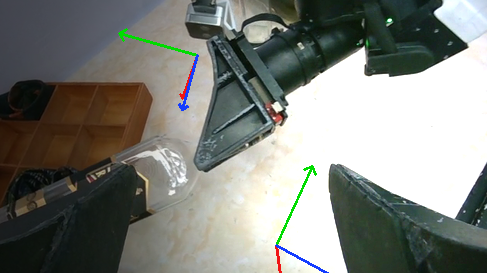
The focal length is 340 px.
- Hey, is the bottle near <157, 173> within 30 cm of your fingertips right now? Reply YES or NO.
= YES.
